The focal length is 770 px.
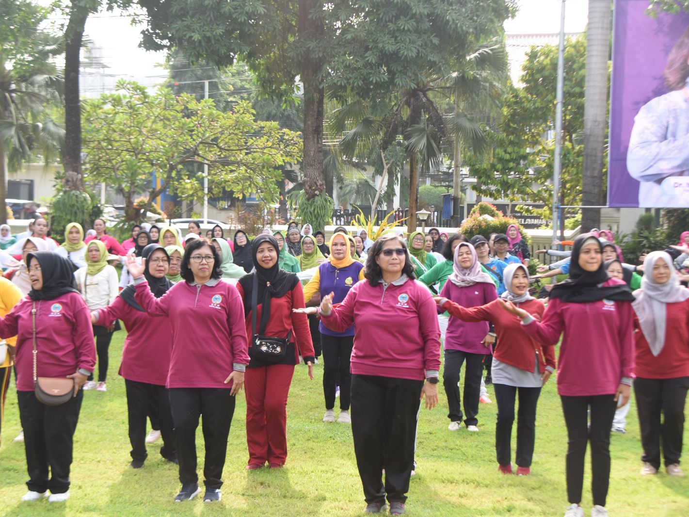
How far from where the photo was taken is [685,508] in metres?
5.80

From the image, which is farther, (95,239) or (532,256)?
(532,256)

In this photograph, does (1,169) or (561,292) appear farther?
(1,169)

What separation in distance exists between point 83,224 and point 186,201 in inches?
173

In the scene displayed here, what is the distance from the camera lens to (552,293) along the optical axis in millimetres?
5628

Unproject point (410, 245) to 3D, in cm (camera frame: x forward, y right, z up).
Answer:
(1210, 104, 20)

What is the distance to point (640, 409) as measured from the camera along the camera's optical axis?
671 cm

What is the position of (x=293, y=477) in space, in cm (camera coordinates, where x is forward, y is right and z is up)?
(669, -44, -190)

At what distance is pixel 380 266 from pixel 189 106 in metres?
17.8

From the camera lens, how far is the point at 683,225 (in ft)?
63.2

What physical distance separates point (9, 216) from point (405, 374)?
28158 mm

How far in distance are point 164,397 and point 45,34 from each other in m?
20.2

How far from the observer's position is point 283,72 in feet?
62.3

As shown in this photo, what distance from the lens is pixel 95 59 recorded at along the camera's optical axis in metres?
34.3

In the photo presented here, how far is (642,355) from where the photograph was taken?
6.52m

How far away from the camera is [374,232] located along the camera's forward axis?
1850cm

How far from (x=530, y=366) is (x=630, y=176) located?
11.8 m

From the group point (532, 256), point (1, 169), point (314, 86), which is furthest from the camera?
point (1, 169)

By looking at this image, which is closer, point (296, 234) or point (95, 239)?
point (95, 239)

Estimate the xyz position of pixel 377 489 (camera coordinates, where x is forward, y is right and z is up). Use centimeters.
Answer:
(571, 25, -171)

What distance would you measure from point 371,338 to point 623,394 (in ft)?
5.94

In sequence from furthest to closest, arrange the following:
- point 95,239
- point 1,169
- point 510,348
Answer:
point 1,169, point 95,239, point 510,348

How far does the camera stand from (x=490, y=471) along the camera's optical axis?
692 centimetres
